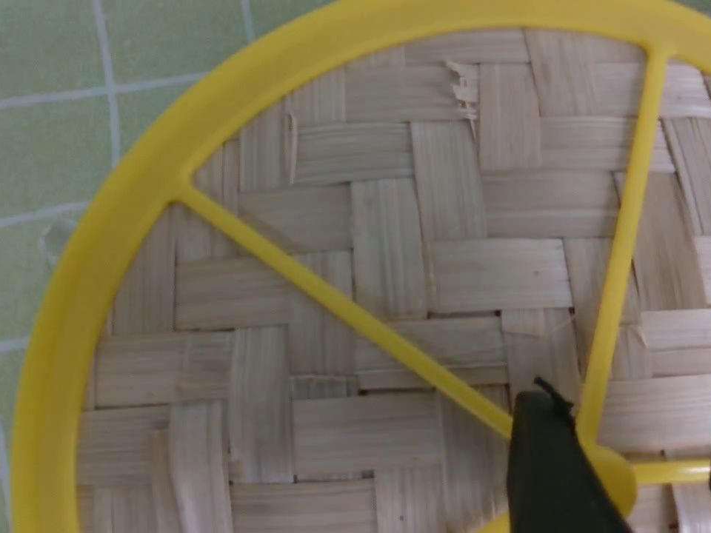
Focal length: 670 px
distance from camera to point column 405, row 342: 5.2 inches
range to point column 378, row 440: 5.2 inches
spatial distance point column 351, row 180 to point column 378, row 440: 2.1 inches
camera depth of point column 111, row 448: 5.4 inches
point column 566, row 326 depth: 5.3 inches
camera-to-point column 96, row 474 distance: 5.4 inches
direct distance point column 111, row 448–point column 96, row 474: 0.2 inches
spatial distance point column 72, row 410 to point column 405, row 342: 2.7 inches
